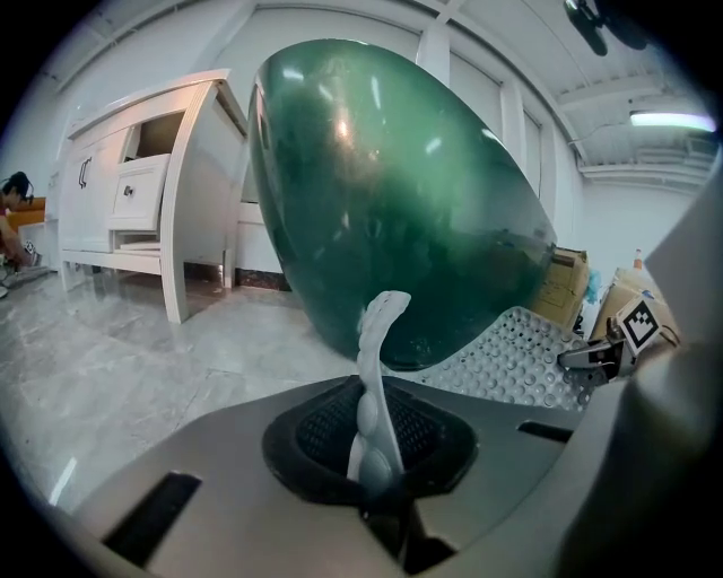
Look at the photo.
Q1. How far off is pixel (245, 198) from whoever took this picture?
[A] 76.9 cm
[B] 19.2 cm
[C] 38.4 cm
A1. A

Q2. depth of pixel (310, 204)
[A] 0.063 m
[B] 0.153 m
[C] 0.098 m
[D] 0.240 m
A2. D

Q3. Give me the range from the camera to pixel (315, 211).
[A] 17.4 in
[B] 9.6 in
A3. B

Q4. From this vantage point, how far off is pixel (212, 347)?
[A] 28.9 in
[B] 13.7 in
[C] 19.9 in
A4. B

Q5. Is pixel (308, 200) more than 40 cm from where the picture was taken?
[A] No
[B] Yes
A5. A

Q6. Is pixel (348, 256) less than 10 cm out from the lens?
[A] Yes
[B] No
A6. B

